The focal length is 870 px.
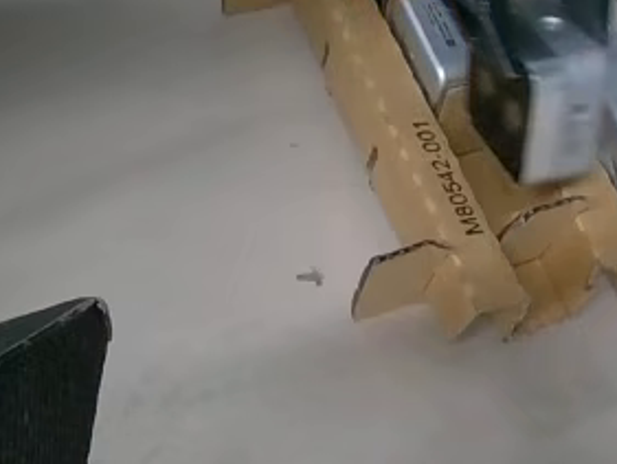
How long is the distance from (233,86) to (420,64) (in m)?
0.078

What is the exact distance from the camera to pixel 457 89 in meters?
0.277

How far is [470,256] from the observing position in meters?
0.255

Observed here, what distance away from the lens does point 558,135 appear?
0.249 m

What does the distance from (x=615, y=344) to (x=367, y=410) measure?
88mm

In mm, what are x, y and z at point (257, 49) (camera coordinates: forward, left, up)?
(338, 19, 70)

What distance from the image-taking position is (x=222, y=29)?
34.1cm

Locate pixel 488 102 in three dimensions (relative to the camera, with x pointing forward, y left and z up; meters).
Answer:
(0.261, -0.054, 0.039)

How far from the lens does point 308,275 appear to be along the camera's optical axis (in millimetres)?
291

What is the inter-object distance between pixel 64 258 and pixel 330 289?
0.289ft

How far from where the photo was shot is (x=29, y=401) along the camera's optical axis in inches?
3.09

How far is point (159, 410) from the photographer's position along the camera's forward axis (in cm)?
26.6

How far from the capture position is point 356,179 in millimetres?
312

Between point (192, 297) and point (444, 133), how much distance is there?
9.9cm

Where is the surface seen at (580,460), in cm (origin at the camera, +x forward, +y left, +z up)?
(26.4, -8.5, -7.1)

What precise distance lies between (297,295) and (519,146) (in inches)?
3.41

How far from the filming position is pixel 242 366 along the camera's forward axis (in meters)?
0.274

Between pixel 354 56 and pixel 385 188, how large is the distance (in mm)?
45
